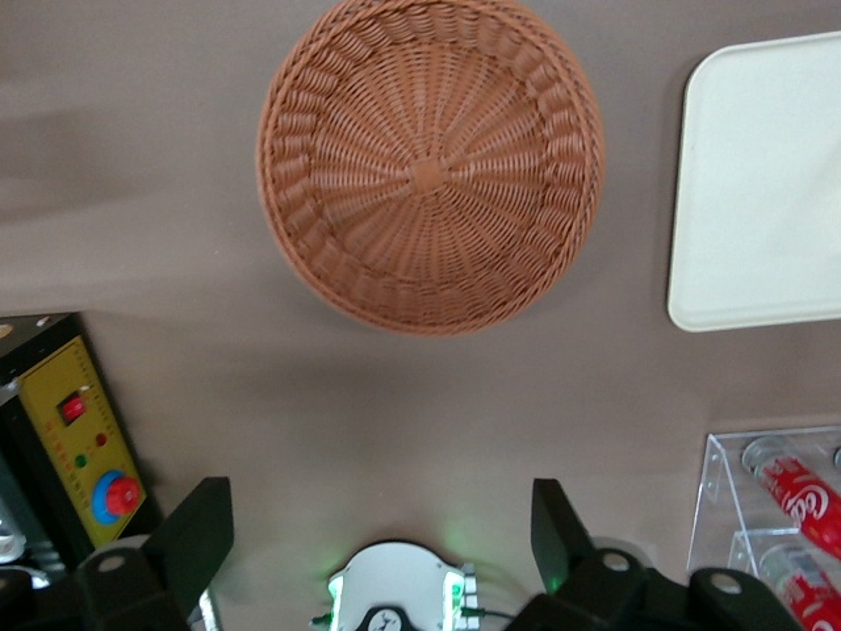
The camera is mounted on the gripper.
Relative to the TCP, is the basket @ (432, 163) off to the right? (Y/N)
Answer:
Y
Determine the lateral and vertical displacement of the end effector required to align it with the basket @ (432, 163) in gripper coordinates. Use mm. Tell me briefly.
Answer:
You'd move 22 mm right and 144 mm up.
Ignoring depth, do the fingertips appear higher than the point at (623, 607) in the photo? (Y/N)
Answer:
Y.
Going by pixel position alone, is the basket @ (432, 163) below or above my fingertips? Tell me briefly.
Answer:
The basket @ (432, 163) appears above the fingertips in the photo.
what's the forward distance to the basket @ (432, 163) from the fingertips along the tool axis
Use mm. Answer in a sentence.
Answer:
Counting only the direction the gripper points, the basket @ (432, 163) is ahead of the jaw tips by 328 mm.
